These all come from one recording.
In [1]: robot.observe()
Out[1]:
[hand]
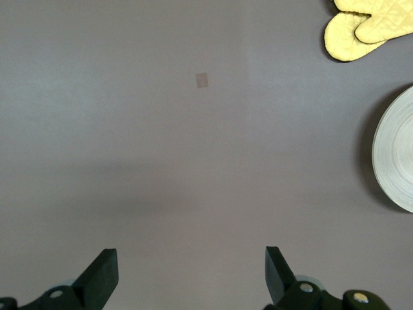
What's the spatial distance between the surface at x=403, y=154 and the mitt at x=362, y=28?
Close to 28.0 cm.

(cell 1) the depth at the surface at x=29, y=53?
That's 53.6 cm.

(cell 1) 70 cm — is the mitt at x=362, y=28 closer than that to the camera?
yes

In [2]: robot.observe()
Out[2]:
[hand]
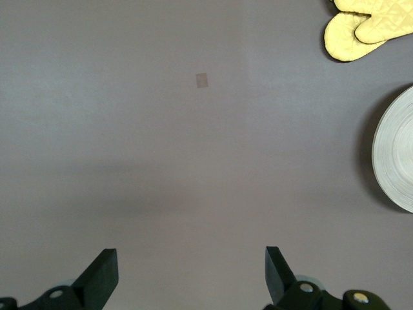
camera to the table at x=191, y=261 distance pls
It's roughly 60.3 cm from the lens.

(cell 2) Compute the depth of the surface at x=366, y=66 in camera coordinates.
About 53.3 cm from the camera.

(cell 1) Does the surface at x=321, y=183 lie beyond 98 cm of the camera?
no

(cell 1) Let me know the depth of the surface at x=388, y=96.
The camera is 54.1 cm from the surface at x=388, y=96.

